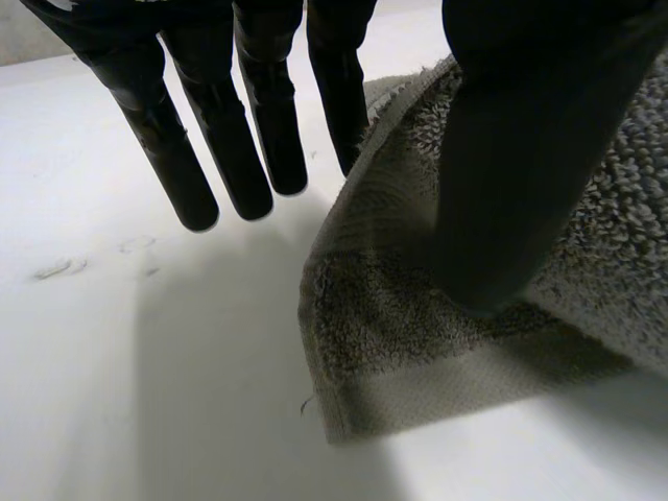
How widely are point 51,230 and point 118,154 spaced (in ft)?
0.323

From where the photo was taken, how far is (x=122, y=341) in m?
0.207

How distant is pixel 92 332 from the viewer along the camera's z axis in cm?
21.3

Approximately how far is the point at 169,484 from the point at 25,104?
495 millimetres

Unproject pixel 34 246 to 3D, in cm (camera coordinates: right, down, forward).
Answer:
(-19.6, -0.5, 26.6)

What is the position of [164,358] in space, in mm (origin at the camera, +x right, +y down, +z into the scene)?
(-83, 51, 198)

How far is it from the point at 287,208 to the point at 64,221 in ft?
0.517

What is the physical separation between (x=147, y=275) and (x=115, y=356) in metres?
0.054

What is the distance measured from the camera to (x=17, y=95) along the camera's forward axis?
0.492 meters

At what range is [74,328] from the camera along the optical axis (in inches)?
8.47

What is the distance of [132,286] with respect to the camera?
234 mm

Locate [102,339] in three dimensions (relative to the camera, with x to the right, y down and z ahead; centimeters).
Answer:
(-11.9, 4.4, 20.9)

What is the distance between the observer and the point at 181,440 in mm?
170

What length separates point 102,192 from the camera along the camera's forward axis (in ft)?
1.006

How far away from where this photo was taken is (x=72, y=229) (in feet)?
0.907

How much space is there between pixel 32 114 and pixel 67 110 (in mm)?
39

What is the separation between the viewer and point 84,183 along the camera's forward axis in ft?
1.047

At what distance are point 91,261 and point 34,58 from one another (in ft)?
1.822
